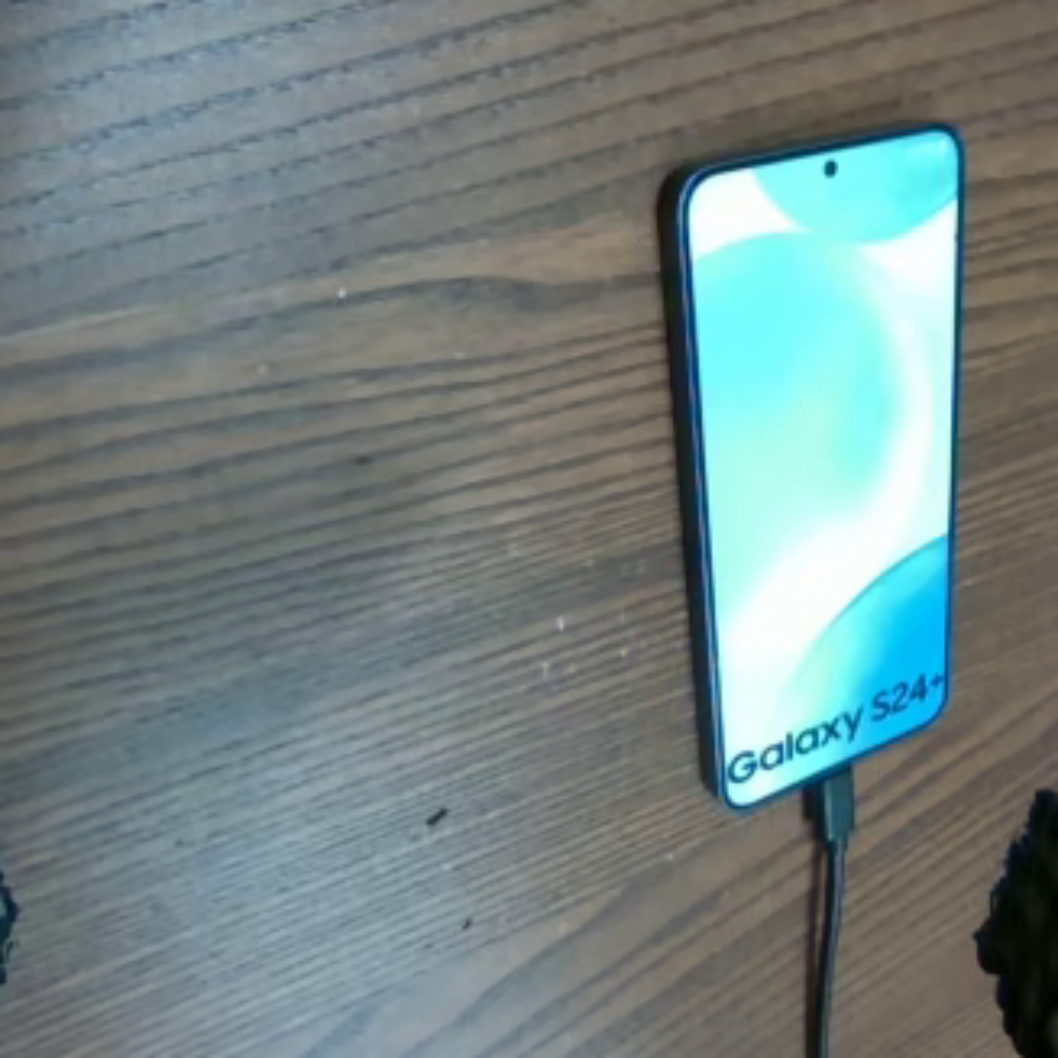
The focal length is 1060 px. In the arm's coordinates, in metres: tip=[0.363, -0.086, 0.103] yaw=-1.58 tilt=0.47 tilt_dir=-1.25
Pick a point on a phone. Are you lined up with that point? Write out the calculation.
Phone: at (810, 228)
Spot straight below the gripper: (245, 514)
Error right in the picture ~ 0.118 m
Error up in the picture ~ 0.049 m
Picture right, in the arm's axes = (cos(yaw), sin(yaw)) = (cos(-1.58), sin(-1.58)) = (-0.009, -1.000)
Picture up, in the arm's axes = (-sin(yaw), cos(yaw)) = (1.000, -0.009)
Move = error right * picture right + error up * picture up = 0.118 * (-0.009, -1.000) + 0.049 * (1.000, -0.009) = (0.048, -0.118) m
Goal = tip + move = (0.363, -0.086) + (0.048, -0.118) = (0.411, -0.204) m
Length of the move = sqrt(0.048**2 + (-0.118)**2) = 0.127 m
Lined up (within 0.02 m)? 0.127 >= 0.02, so no
